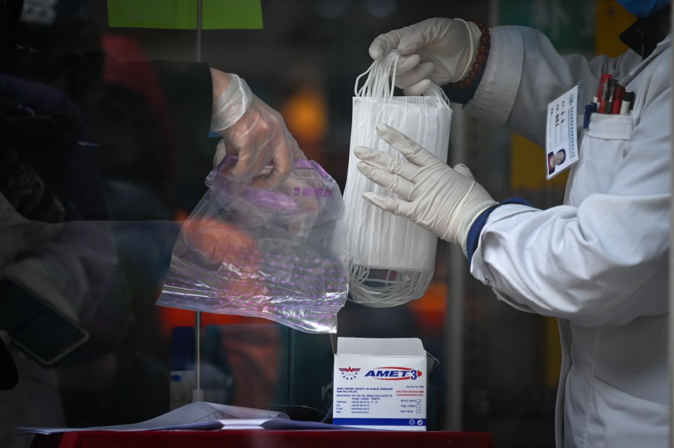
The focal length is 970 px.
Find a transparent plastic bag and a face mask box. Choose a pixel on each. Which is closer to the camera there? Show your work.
Transparent plastic bag: at (265, 250), depth ≈ 110.5 cm
Face mask box: at (380, 383), depth ≈ 97.0 cm
Comparison: 97.0 < 110.5
Closer: face mask box
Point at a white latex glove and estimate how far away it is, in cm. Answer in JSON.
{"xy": [423, 187], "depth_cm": 99.6}
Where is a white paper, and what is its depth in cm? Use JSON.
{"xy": [180, 419], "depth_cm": 100.7}
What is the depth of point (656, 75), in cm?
91.5
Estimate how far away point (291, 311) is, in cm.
105.2
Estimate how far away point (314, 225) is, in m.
1.10
